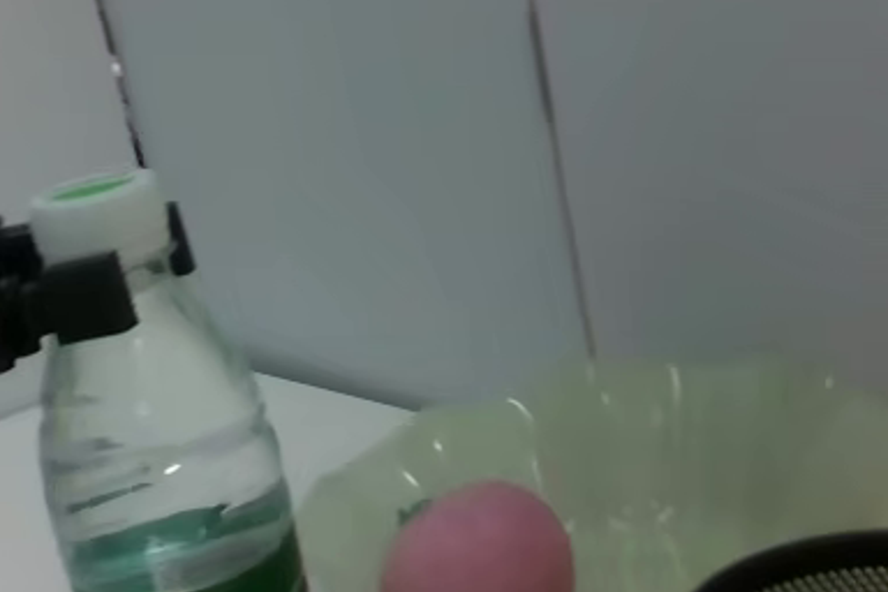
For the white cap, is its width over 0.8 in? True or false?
true
